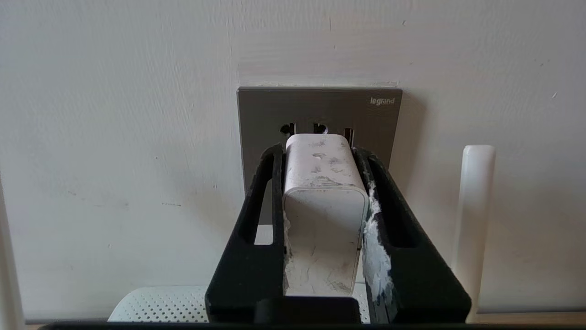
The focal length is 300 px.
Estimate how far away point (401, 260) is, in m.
0.073
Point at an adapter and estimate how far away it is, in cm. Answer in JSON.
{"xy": [325, 202], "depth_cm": 9.2}
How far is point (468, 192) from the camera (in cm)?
12.9
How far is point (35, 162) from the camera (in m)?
0.177
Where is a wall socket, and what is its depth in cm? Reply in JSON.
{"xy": [261, 110], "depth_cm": 15.7}
